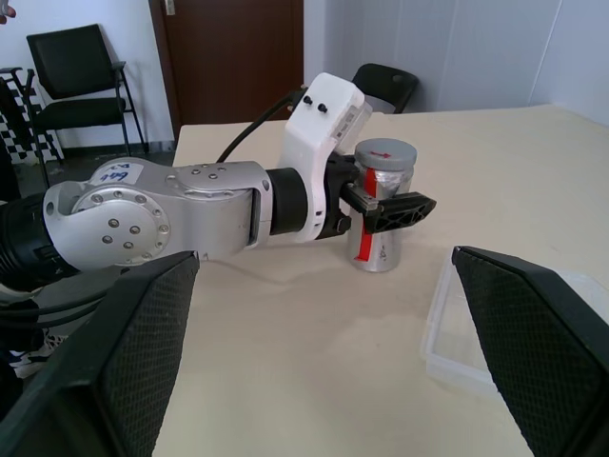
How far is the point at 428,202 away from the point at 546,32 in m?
0.781

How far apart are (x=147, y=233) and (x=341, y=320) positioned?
0.159m

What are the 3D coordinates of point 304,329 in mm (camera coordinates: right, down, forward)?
(4, 78, 284)

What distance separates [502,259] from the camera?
3.34 inches

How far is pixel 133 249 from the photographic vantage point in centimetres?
21.9

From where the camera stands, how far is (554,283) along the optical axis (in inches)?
2.86

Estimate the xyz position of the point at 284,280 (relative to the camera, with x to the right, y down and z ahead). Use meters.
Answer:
(-0.014, 0.046, 0.330)

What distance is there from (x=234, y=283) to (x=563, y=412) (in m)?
0.284

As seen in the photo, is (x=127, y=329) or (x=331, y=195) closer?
(x=127, y=329)

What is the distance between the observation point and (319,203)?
0.258 meters

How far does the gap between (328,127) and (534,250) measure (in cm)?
26.6

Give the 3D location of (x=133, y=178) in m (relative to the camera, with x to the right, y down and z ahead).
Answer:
(-0.095, -0.028, 0.214)

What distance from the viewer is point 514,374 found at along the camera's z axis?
0.247ft

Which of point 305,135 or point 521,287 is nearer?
point 521,287

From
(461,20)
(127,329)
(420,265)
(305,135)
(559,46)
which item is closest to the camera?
(127,329)

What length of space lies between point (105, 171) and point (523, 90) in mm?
971

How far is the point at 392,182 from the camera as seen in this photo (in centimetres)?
28.7

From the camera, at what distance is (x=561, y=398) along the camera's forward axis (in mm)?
63

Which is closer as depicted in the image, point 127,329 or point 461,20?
point 127,329

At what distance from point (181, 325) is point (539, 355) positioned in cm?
7.5

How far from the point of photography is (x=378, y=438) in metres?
0.215

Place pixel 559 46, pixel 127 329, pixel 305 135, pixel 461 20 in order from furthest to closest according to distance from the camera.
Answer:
pixel 461 20 > pixel 559 46 > pixel 305 135 > pixel 127 329

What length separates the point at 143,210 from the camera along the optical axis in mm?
208
